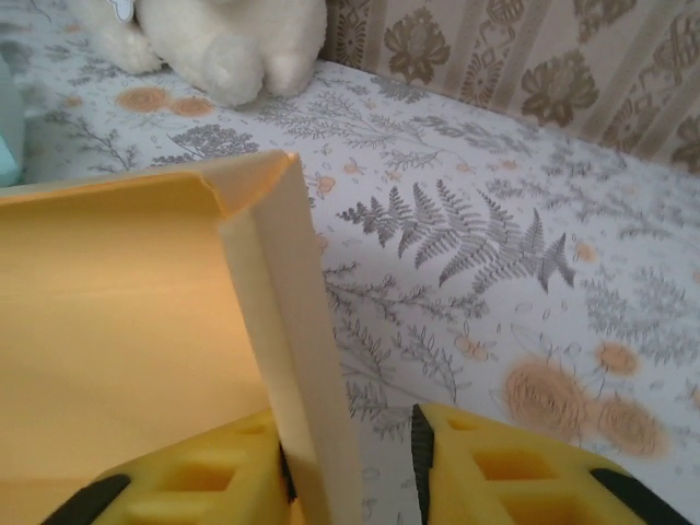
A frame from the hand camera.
distance camera the spot at pixel (337,263)
In metres, please. No need to be exact.
around 0.26 meters
Would the spot at pixel (634,185) be farther from the viewpoint than the spot at pixel (439,505)?
yes
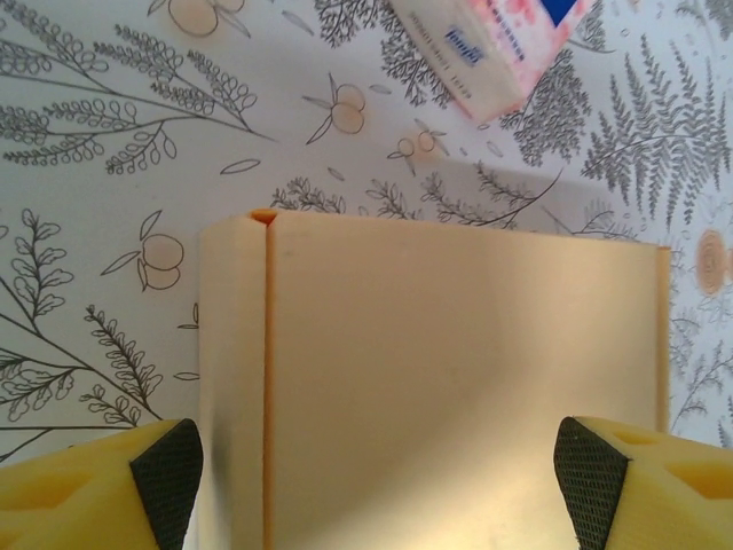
distance camera the spot at pixel (191,462)
In metres, please. No need to be exact.
around 0.09 meters
Would the spot at pixel (662,401) be farther from the viewpoint than the spot at pixel (438,227)?
yes
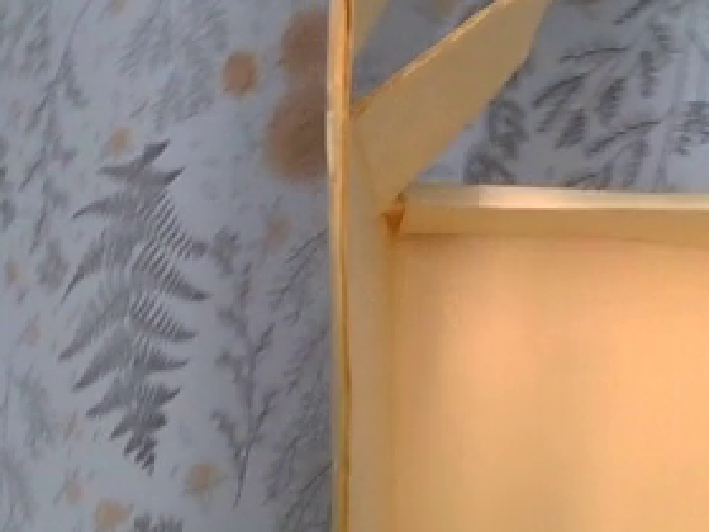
distance camera the spot at pixel (515,201)
In metres, please. No need to be exact.
around 0.21 meters
Would the spot at pixel (692,267) be farther from the viewpoint than the spot at pixel (581,6)?
no
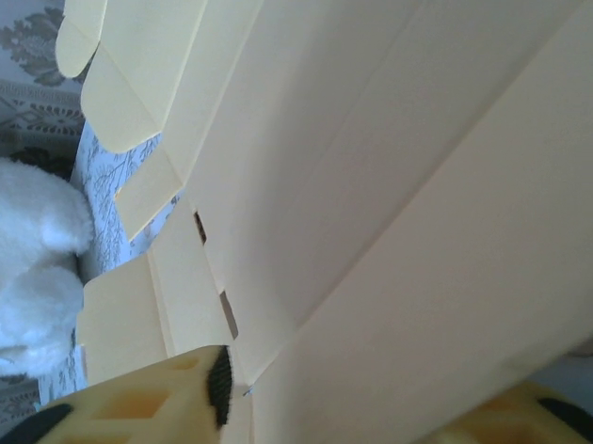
distance camera the spot at pixel (16,41)
In metres, please. No need to be exact.
around 0.27 meters
Would the spot at pixel (47,170) be farther from the viewpoint than the spot at pixel (241,261)?
yes
